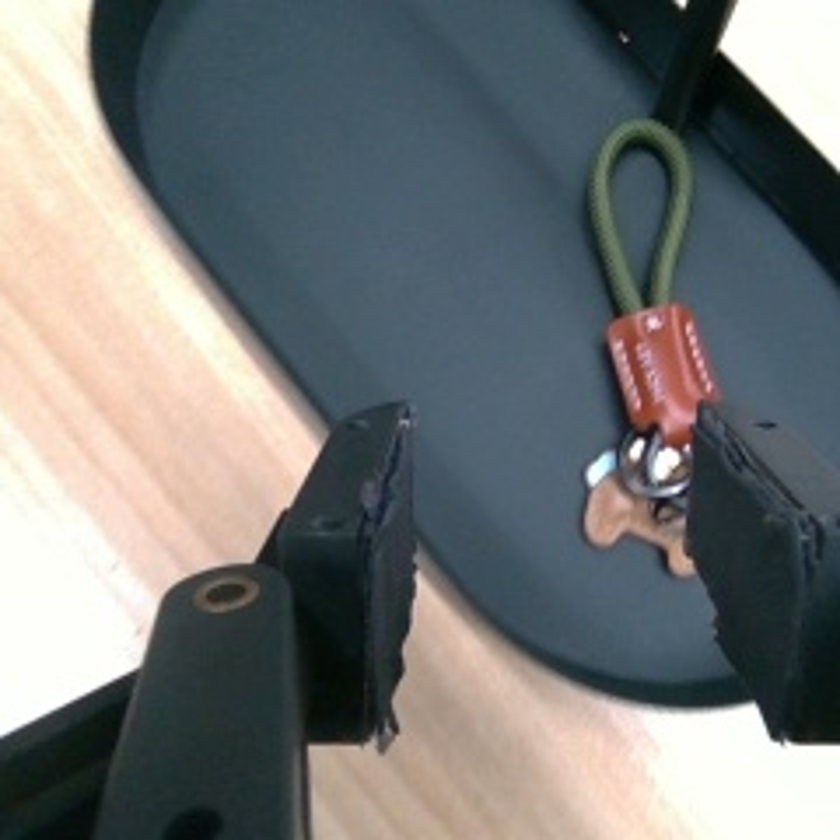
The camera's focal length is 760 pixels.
Question: Would you mind estimating how wide the brown leather tag located at (656, 355) is?
A. 0.024 meters B. 0.013 meters
Answer: A.

Question: Roughly how long would you say the brown leather tag located at (656, 355) is?
A. 0.066 meters B. 0.040 meters
Answer: B.

Question: Please give distance of the brown leather tag located at (656, 355) from the keychain located at (635, 477).
A. 0.036 meters B. 0.017 meters C. 0.008 meters D. 0.004 meters
Answer: A.

